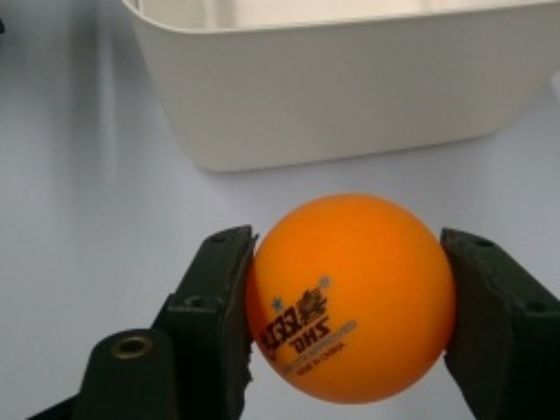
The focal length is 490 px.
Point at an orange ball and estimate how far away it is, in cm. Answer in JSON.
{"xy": [352, 281], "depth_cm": 7.9}
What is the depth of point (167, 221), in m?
0.324
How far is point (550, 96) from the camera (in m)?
0.387
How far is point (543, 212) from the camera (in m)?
0.351
